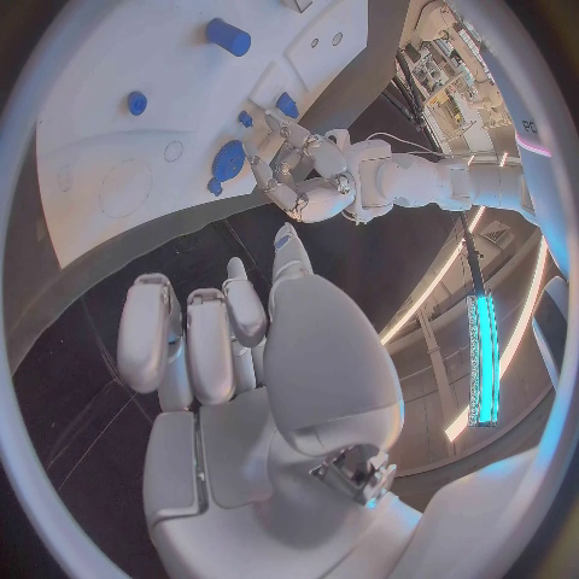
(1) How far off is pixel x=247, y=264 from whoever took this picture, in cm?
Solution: 89.7 cm
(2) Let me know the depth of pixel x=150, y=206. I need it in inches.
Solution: 6.3 in
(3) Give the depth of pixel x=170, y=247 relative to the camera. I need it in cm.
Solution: 62.0 cm
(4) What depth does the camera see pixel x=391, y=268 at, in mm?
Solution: 1039 mm
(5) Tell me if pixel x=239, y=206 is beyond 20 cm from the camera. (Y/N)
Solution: Y
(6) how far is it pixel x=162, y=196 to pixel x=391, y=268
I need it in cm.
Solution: 128.9 cm
